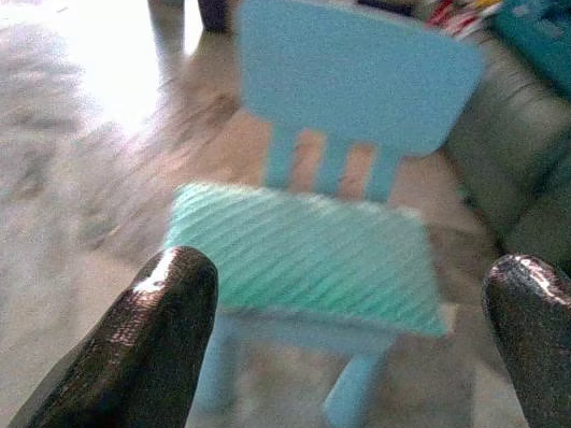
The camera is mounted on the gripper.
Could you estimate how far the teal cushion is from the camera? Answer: 65.1 centimetres.
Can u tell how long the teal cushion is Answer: 40.7 centimetres.
